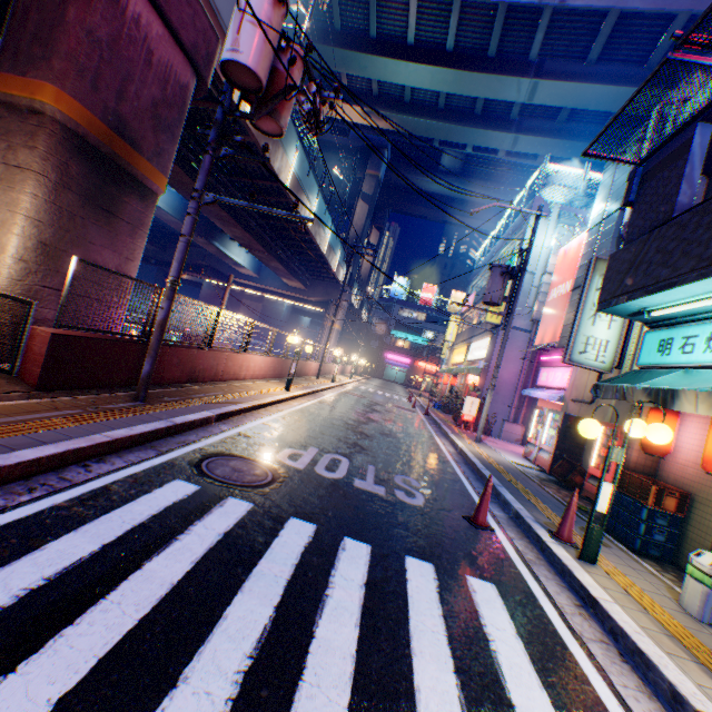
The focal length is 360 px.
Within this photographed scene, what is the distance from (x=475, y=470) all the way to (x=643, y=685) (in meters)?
6.69

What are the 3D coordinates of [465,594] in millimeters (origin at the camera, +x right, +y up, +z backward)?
(1160, -2527, -3770)

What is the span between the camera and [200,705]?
1.97 meters

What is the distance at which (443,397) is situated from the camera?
2555 cm

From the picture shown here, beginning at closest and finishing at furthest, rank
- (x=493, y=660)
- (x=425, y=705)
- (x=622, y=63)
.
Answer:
(x=425, y=705)
(x=493, y=660)
(x=622, y=63)

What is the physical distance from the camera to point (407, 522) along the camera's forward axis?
5.21 m

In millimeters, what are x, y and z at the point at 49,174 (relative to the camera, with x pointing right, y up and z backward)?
(-5613, 3331, -6520)

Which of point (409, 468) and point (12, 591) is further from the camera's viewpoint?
point (409, 468)

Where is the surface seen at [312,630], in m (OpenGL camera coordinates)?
(-0.34, -2.10, -2.72)

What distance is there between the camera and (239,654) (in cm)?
235

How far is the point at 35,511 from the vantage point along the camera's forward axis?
3.20m

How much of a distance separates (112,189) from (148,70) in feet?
8.95

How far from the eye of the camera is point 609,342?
10766 millimetres

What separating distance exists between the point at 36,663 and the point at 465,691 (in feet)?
8.89

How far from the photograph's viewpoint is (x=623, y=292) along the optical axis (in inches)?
258

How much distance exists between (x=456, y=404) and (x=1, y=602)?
19.3m

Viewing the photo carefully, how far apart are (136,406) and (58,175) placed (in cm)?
458

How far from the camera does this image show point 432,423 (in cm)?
1853

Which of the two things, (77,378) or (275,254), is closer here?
(77,378)

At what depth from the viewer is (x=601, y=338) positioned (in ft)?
35.4

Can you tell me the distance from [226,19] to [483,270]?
22620 mm

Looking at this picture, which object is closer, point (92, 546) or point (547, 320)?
point (92, 546)

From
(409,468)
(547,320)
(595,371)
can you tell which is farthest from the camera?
(547,320)
